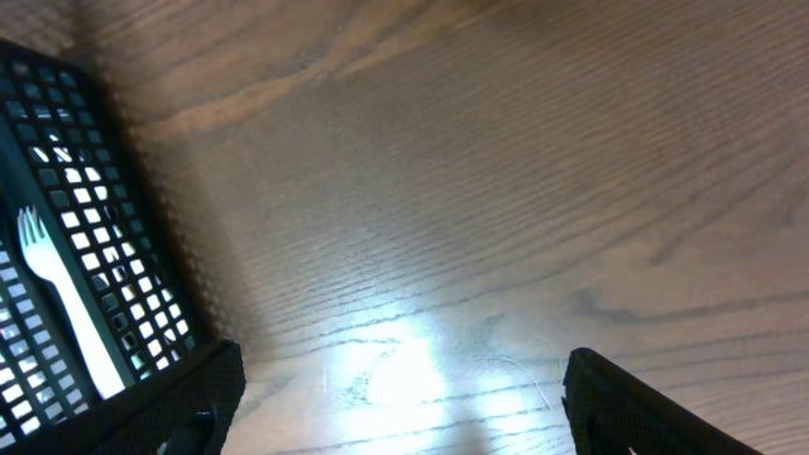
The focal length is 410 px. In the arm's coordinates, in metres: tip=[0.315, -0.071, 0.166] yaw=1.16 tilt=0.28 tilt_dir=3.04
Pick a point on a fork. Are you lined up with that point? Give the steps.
Fork: pixel (41, 253)
Going straight down, the gripper lands at: (425, 234)
Offset right in the image ≈ -0.266 m
Offset up in the image ≈ -0.018 m
Image right, in the arm's axes = (cos(yaw), sin(yaw)) = (cos(1.16), sin(1.16)) = (0.399, 0.917)
Image up, in the arm's axes = (-sin(yaw), cos(yaw)) = (-0.917, 0.399)
Move = offset right × image right + offset up × image up = -0.266 × (0.399, 0.917) + (-0.018) × (-0.917, 0.399) = (-0.090, -0.251) m
Goal = tip + move = (0.315, -0.071) + (-0.090, -0.251) = (0.225, -0.322) m
Distance to move = √((-0.090)² + (-0.251)²) = 0.267 m
Lined up (within 0.02 m)? 0.267 ≥ 0.02, so no
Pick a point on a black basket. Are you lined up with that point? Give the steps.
Black basket: pixel (68, 176)
Going straight down, the gripper lands at: (425, 234)
Offset right in the image ≈ -0.195 m
Offset up in the image ≈ 0.039 m
Image right, in the arm's axes = (cos(yaw), sin(yaw)) = (cos(1.16), sin(1.16)) = (0.399, 0.917)
Image up, in the arm's axes = (-sin(yaw), cos(yaw)) = (-0.917, 0.399)
Move = offset right × image right + offset up × image up = -0.195 × (0.399, 0.917) + 0.039 × (-0.917, 0.399) = (-0.114, -0.163) m
Goal = tip + move = (0.315, -0.071) + (-0.114, -0.163) = (0.201, -0.234) m
Distance to move = √((-0.114)² + (-0.163)²) = 0.199 m
Lined up (within 0.02 m)? 0.199 ≥ 0.02, so no
